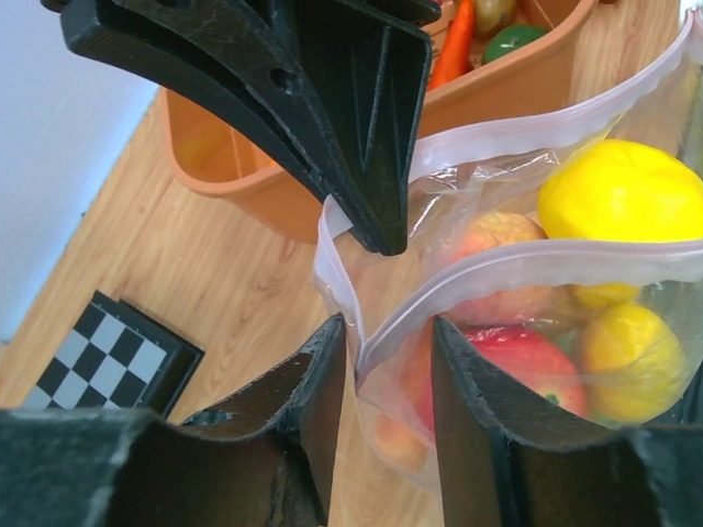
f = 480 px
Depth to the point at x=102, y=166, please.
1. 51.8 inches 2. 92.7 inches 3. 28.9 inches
3
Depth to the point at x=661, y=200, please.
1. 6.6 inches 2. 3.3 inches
1
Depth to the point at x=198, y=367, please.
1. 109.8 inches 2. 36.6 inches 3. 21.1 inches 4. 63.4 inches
3
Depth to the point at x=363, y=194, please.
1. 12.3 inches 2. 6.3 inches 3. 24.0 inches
2
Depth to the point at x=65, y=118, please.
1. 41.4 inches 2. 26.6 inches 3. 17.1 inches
2
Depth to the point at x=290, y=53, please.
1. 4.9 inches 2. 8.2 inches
1
